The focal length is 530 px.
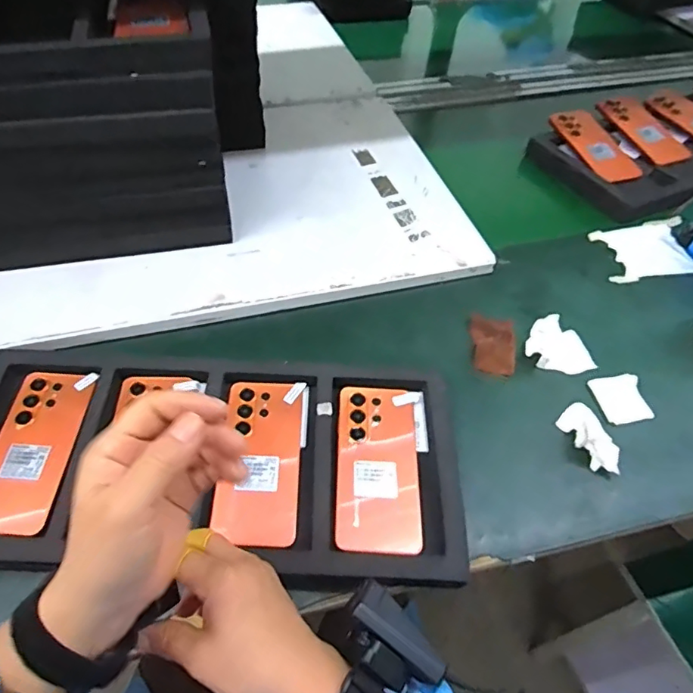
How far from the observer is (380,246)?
2.319ft

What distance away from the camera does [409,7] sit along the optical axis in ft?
4.127

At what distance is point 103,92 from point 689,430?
714mm

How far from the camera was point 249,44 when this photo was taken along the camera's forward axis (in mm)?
731

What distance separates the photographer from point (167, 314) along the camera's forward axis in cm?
61.4

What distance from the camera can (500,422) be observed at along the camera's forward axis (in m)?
0.588

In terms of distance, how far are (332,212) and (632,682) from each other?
1008mm

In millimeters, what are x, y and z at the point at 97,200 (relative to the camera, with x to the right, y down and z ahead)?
(-305, -179, 621)

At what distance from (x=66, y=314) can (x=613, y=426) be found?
62.7 cm

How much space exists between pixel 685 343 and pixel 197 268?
61.5cm

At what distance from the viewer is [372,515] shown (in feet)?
1.618

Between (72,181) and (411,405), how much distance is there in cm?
46.8

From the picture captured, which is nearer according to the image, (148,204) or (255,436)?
(255,436)

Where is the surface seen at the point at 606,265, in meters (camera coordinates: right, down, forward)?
(0.351, -0.109, 0.741)

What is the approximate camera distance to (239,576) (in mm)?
340

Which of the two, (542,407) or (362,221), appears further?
(362,221)

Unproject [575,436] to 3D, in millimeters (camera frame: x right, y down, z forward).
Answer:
(240, 95, 573)

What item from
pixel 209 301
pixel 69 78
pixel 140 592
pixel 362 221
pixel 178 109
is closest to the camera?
pixel 140 592

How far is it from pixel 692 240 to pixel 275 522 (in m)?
0.685

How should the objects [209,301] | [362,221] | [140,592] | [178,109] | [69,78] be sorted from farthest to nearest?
[362,221]
[209,301]
[178,109]
[69,78]
[140,592]

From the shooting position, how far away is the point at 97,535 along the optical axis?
25.2cm

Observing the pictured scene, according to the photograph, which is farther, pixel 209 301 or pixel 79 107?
pixel 209 301

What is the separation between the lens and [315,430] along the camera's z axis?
1.738 ft
